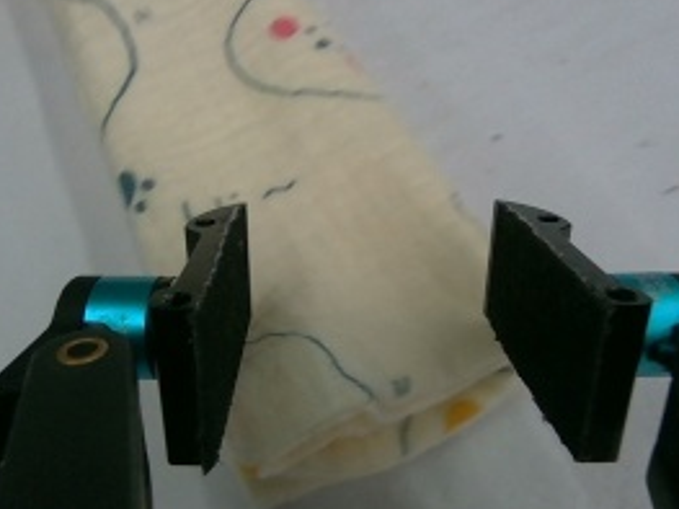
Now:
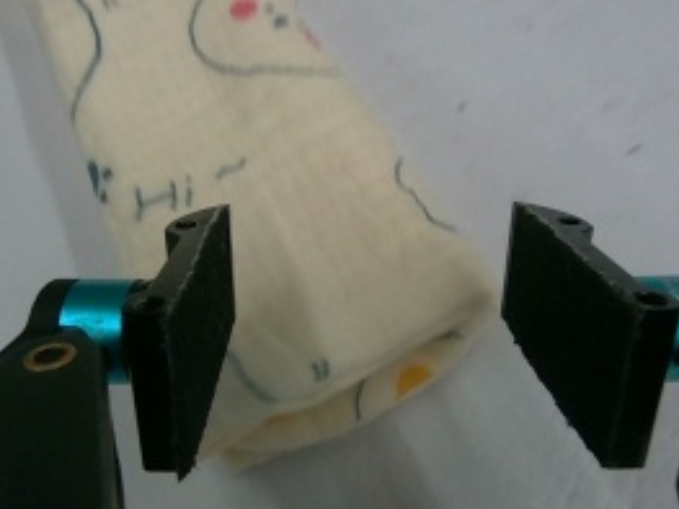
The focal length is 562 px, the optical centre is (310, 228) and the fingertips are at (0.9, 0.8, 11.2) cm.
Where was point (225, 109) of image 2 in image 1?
[270, 130]
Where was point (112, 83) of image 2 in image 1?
[147, 97]
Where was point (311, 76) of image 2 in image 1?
[358, 100]
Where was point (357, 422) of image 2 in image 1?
[403, 457]
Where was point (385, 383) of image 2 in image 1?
[435, 417]
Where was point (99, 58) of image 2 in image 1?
[134, 71]
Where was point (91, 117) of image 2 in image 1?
[126, 130]
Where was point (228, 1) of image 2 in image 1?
[267, 21]
